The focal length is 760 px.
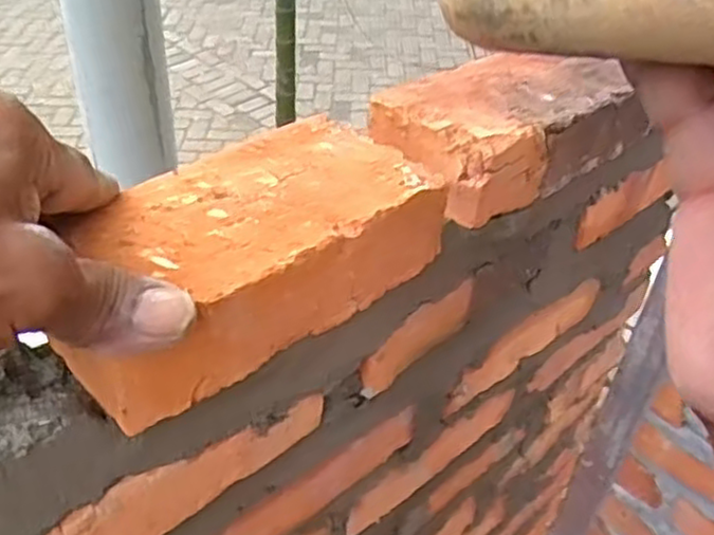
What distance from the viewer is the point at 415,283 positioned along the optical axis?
0.34 m

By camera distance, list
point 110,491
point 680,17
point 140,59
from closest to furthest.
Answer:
1. point 680,17
2. point 110,491
3. point 140,59

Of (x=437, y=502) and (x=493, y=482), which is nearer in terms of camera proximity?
(x=437, y=502)

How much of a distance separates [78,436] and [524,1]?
194 millimetres

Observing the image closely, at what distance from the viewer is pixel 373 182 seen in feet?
1.04

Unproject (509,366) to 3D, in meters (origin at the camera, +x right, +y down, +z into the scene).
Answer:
(0.095, 0.062, 0.478)

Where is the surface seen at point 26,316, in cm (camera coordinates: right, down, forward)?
(-8.2, 1.2, 19.0)

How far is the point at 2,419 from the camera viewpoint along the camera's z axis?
10.49 inches

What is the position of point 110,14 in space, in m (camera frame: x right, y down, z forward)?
(-0.567, -0.583, 1.749)

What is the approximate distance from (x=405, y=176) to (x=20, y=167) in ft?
0.52

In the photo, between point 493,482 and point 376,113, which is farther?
point 493,482

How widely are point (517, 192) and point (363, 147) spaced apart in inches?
3.25

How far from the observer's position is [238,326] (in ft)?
0.87

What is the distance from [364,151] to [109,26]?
162.5 centimetres

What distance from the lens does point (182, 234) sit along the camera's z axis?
0.918 feet

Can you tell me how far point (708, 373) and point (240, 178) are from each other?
0.19 meters

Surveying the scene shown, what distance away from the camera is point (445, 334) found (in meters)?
0.39

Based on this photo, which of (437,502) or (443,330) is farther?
(437,502)

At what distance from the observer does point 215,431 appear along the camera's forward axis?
0.29 m

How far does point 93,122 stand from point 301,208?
1745 mm

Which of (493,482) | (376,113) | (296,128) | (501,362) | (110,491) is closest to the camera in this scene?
(110,491)

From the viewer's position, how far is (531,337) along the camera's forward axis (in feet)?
1.57

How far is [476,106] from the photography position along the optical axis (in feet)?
1.25
